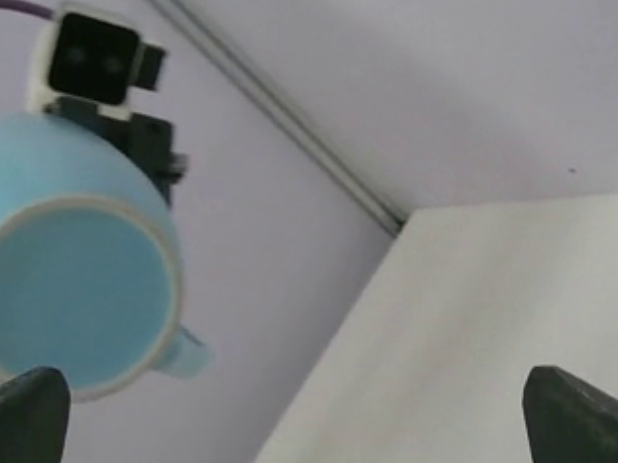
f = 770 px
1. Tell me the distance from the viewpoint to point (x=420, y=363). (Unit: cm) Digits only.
81.4
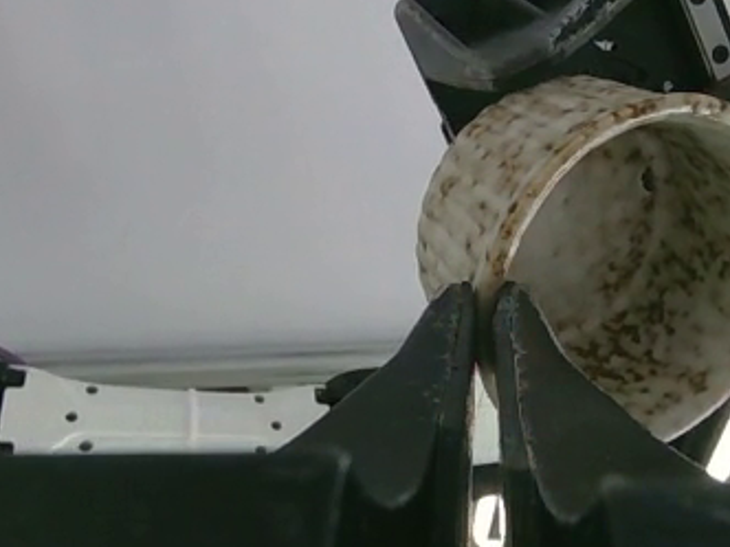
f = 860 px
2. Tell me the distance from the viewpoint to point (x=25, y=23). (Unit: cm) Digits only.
69.2
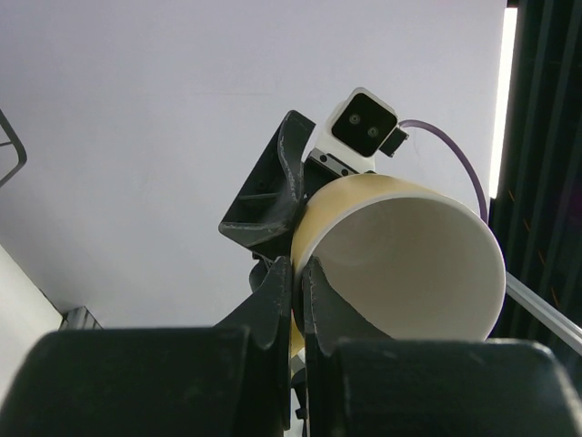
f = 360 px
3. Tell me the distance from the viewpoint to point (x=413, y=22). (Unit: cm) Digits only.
58.8
